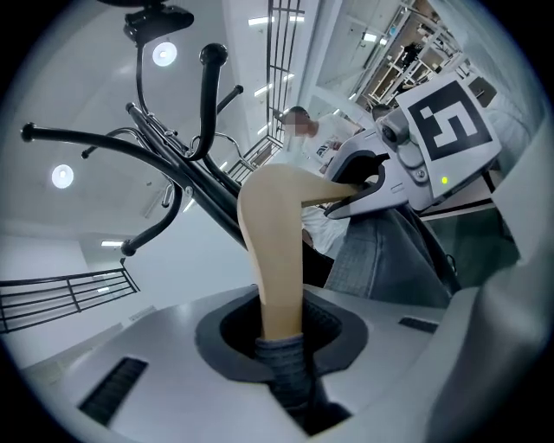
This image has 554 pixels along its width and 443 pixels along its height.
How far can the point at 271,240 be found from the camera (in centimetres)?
9.5

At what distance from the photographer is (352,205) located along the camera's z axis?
0.141 metres

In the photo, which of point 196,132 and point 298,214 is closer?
point 298,214

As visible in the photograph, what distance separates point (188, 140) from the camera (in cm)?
367.9

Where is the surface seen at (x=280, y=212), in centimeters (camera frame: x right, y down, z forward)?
(0.3, -0.7, 10.4)

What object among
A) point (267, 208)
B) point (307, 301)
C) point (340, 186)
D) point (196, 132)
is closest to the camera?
point (307, 301)

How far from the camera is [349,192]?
140mm

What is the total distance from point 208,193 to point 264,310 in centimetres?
13.1

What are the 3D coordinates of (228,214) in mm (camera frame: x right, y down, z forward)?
(-54, -8, 140)

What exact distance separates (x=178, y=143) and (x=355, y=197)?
0.236m

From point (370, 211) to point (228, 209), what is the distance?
15.8cm

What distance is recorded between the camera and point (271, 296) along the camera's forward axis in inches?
3.12

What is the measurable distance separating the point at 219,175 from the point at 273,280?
138 millimetres

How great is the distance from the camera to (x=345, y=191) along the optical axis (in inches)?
5.45

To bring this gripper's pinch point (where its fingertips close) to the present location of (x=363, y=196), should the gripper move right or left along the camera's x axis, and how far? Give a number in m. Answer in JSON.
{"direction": "right", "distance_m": 0.089}

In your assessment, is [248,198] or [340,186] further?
[340,186]

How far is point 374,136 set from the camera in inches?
4.39

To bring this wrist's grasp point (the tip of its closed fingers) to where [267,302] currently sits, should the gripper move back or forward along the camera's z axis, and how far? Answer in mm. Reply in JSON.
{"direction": "back", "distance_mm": 33}

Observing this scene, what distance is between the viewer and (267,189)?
0.349 ft

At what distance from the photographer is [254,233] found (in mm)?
93

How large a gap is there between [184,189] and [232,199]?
60 mm

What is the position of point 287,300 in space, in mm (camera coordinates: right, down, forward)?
(7, 53, 79)

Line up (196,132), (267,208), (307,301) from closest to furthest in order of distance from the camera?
(307,301)
(267,208)
(196,132)

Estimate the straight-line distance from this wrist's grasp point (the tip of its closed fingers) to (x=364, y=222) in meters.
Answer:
0.118

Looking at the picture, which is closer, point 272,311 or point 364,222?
point 272,311

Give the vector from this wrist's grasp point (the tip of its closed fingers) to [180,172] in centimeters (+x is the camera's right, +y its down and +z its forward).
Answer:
(-12.3, -11.2, 2.0)

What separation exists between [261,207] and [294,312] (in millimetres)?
80
